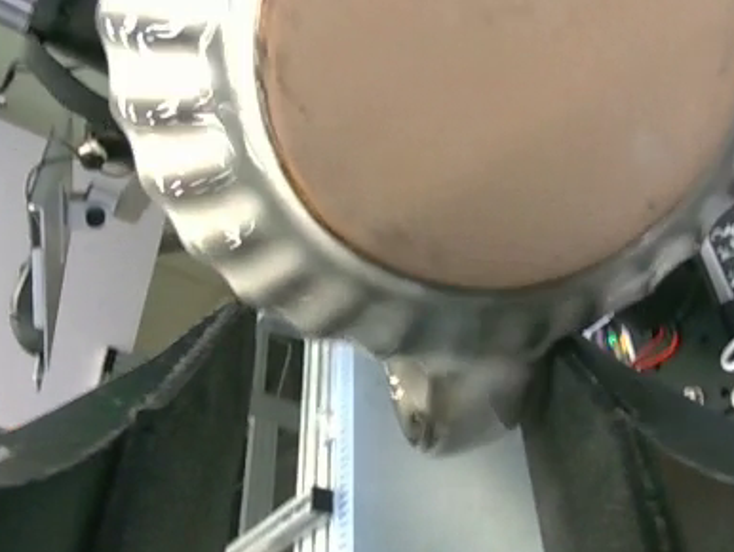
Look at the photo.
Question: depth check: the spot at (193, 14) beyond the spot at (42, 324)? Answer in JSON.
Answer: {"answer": false}

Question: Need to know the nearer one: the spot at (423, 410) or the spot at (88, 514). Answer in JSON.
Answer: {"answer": "spot at (88, 514)"}

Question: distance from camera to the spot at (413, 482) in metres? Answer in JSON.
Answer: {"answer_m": 0.730}

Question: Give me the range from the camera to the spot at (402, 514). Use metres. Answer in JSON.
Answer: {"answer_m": 0.729}

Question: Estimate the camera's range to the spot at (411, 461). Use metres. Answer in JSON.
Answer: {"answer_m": 0.747}

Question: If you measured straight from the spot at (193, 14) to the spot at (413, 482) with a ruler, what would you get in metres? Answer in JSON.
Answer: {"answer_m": 0.686}

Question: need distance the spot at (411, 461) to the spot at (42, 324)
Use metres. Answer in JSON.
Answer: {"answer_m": 0.377}

